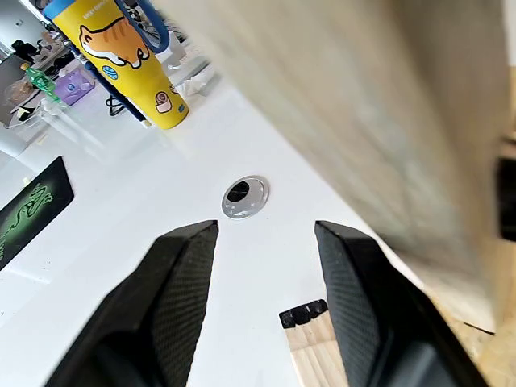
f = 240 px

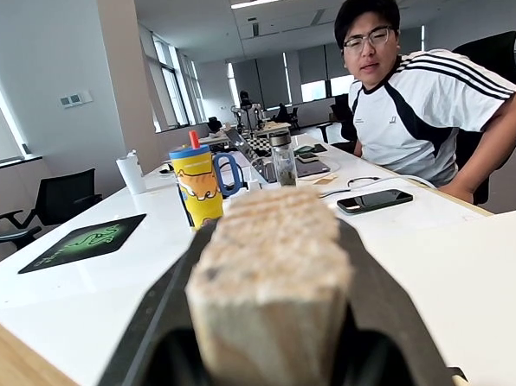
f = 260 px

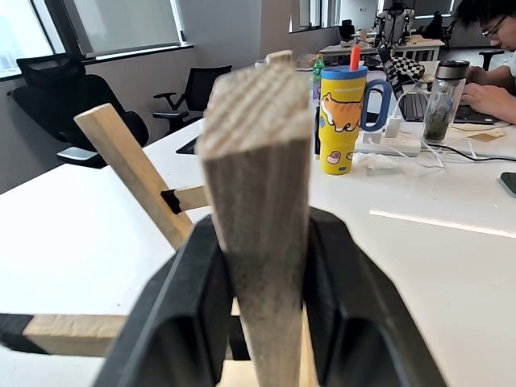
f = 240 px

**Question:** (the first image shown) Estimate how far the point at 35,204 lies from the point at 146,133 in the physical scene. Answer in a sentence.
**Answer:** Measured point to point, the point at 146,133 and the point at 35,204 are 312 mm apart.

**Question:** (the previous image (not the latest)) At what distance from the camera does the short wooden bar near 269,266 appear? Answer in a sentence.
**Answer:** The depth at the short wooden bar near 269,266 is 61 mm.

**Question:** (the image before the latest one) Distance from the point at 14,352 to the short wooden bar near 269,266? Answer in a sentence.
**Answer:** A straight line from the short wooden bar near 269,266 to the point at 14,352 would be 132 mm long.

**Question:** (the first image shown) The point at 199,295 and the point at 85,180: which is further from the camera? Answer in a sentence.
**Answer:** Between the point at 85,180 and the point at 199,295, the one that lies farther from the camera is the point at 85,180.

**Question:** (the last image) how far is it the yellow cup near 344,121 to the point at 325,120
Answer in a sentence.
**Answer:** The yellow cup near 344,121 and the point at 325,120 are 36 mm apart.

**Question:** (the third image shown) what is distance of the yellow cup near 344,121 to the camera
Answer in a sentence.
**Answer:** The camera sees the yellow cup near 344,121 at a depth of 483 mm.

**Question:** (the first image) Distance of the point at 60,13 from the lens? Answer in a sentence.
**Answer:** The camera sees the point at 60,13 at a depth of 306 mm.

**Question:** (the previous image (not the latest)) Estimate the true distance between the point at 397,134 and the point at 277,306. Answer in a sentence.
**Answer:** Taking depth into account, the point at 397,134 and the point at 277,306 are 1001 mm apart.

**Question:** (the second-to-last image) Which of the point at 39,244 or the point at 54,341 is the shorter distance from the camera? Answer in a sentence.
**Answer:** Comparing how far the point at 39,244 and the point at 54,341 are from the camera, the nearer is the point at 54,341.

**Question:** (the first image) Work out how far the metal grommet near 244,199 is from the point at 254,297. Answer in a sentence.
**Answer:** The segment joining the metal grommet near 244,199 and the point at 254,297 has a length of 107 mm.

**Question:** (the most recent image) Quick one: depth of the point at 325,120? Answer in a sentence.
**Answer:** From where the picture was taken, the point at 325,120 is about 501 mm away.

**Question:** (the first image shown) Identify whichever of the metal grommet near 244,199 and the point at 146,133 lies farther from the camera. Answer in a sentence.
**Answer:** Comparing the metal grommet near 244,199 with the point at 146,133, the object at greater depth is the point at 146,133.

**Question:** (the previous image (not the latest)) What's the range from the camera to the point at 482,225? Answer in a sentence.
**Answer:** From the lens, the point at 482,225 is about 429 mm away.

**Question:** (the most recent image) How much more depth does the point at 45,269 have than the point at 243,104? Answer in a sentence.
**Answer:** Measured from the camera, the point at 45,269 sits behind the point at 243,104 by 326 mm.

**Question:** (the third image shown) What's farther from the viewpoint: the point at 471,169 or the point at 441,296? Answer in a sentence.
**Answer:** Between the point at 471,169 and the point at 441,296, the greater distance from the camera belongs to the point at 471,169.

